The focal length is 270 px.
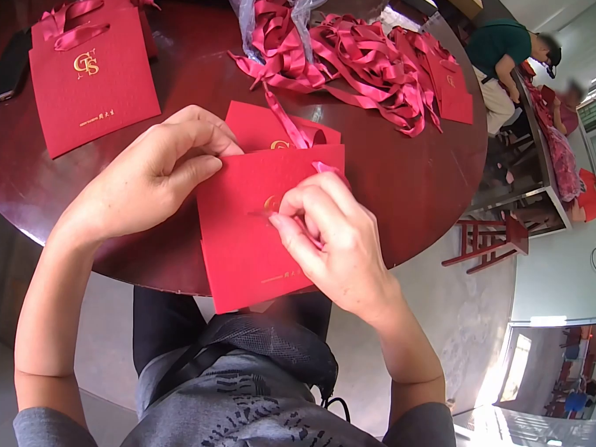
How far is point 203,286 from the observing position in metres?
0.243

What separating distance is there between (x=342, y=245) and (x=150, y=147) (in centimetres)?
14.1

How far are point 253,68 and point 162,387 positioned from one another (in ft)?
1.525

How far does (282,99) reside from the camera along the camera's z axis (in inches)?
12.66

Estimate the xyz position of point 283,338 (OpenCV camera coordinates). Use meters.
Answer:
(-0.019, 0.183, 0.401)

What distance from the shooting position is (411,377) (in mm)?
276

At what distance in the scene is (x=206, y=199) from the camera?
201 millimetres

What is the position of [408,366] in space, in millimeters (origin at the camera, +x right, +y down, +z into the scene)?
(136, 168, 269)

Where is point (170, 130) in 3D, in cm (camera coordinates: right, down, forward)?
(-7.7, -5.7, 14.5)

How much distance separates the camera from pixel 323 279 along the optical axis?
207mm

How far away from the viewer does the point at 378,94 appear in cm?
37.1

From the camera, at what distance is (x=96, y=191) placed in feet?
0.409

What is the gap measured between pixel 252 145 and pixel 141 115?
0.128 meters

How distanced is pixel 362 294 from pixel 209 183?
0.481 feet

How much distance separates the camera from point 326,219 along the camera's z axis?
19.0 centimetres

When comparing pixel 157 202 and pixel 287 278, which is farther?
pixel 287 278

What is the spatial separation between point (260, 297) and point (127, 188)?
0.158m

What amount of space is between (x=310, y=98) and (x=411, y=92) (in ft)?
0.657

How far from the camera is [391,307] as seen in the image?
0.725 feet
